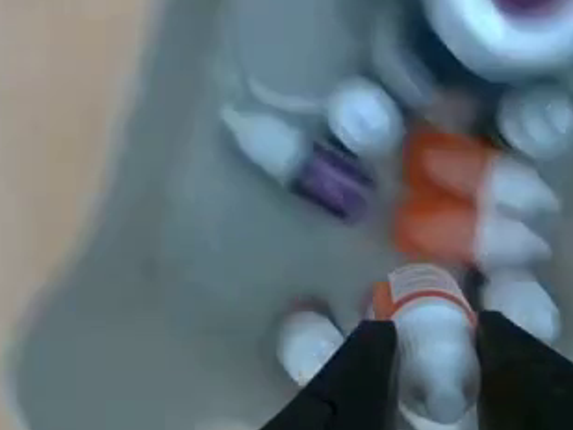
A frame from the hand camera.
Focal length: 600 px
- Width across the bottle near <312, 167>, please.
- The physical width of the bottle near <312, 167> comes out to 15 millimeters.
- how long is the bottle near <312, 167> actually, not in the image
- Measured end to end, the bottle near <312, 167> is approximately 49 millimeters.
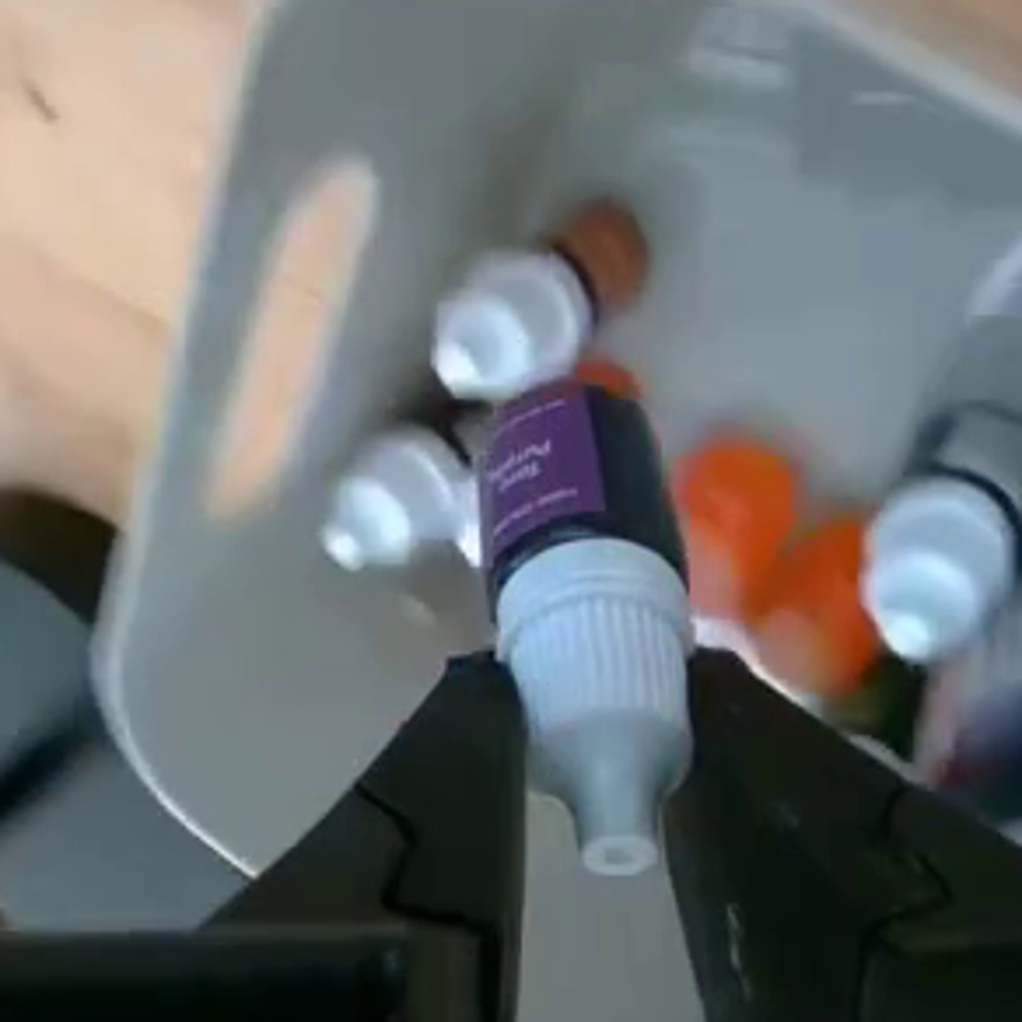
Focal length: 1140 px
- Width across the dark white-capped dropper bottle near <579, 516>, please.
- The physical width of the dark white-capped dropper bottle near <579, 516> comes out to 16 millimeters.
